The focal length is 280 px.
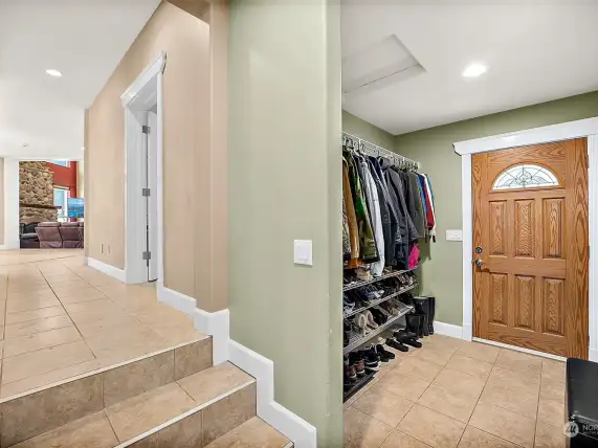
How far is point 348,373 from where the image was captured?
2.16 meters

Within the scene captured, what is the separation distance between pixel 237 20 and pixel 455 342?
137 inches

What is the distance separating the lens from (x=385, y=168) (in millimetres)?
2557

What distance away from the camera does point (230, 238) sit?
5.66 feet

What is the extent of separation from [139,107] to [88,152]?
198 centimetres

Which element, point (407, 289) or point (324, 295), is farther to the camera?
point (407, 289)

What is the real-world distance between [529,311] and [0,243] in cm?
1079

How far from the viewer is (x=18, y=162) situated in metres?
7.50

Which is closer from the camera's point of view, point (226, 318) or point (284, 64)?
point (284, 64)

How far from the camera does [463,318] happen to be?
312 centimetres

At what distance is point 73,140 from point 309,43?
6.97 m

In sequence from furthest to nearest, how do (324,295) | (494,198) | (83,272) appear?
(83,272) > (494,198) > (324,295)

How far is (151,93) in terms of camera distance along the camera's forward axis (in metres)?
2.73

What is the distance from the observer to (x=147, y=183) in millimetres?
3152

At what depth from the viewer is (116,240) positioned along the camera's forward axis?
3.35 metres

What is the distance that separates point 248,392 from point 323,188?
1.12 m

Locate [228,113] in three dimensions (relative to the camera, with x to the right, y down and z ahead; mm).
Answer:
(-424, -672, 1743)

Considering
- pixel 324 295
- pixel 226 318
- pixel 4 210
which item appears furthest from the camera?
pixel 4 210

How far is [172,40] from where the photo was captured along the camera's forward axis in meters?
2.22

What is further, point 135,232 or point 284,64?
point 135,232

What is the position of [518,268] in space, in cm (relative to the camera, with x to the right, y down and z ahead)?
(222, 45, 281)

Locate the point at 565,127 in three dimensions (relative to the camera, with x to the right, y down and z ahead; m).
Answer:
(2.42, -0.88, 2.53)

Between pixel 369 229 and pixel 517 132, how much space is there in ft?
6.95
